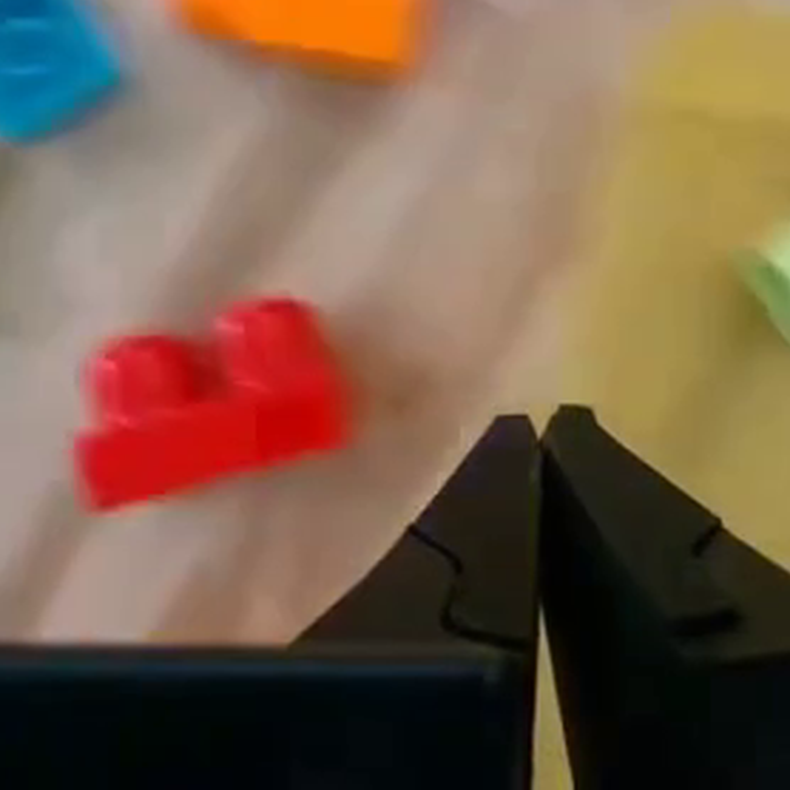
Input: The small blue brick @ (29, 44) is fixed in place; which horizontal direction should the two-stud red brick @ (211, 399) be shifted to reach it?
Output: Left
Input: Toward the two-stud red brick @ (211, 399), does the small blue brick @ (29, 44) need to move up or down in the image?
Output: Down
